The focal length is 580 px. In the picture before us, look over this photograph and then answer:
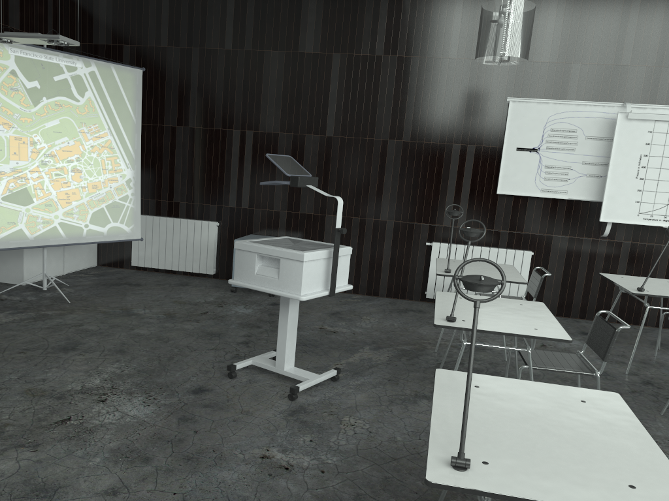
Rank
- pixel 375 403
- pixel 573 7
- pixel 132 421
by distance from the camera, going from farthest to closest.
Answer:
1. pixel 573 7
2. pixel 375 403
3. pixel 132 421

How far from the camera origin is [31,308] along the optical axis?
5118 millimetres

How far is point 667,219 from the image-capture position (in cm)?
569

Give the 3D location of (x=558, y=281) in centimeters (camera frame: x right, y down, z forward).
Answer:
(240, 33, 619)

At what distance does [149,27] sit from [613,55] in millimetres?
5027

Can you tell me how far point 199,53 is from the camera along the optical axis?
6582 millimetres

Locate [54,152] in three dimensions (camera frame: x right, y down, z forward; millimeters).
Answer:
(-2595, -912, 5372)

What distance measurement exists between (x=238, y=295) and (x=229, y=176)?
145cm

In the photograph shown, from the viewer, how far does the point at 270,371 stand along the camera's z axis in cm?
402

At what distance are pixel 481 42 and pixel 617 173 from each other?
8.39 ft

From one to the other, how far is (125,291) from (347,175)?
266 cm

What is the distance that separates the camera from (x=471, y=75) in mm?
6077

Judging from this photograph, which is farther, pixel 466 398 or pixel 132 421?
pixel 132 421

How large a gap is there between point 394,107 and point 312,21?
1306mm

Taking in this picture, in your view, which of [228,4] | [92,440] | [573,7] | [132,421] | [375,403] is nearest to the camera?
[92,440]

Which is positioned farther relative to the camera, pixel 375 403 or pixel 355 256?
pixel 355 256

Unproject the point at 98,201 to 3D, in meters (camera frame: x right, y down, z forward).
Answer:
(-2.36, -0.49, 5.80)

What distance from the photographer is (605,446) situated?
1779mm

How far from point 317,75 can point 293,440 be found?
14.5 feet

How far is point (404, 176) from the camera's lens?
632cm

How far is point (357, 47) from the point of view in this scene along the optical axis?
626 centimetres

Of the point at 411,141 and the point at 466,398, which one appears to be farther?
the point at 411,141

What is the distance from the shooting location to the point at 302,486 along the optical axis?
264 cm
